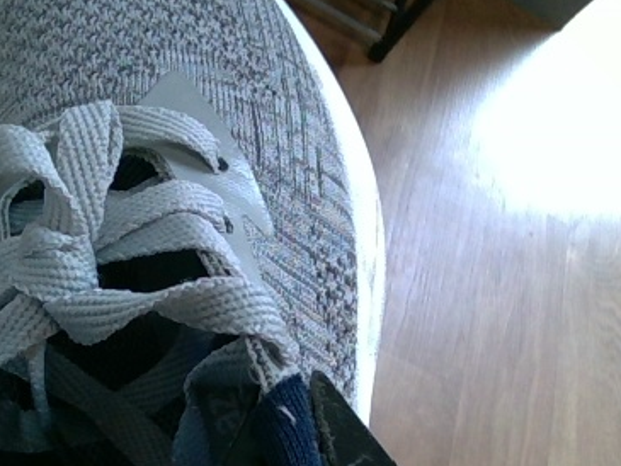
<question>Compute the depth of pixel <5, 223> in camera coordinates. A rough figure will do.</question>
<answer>10 cm</answer>
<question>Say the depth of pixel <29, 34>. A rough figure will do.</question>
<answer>15 cm</answer>
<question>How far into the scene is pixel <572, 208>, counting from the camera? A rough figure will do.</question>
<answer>87 cm</answer>
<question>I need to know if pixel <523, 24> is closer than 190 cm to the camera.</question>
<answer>yes</answer>
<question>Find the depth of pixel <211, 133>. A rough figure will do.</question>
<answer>13 cm</answer>
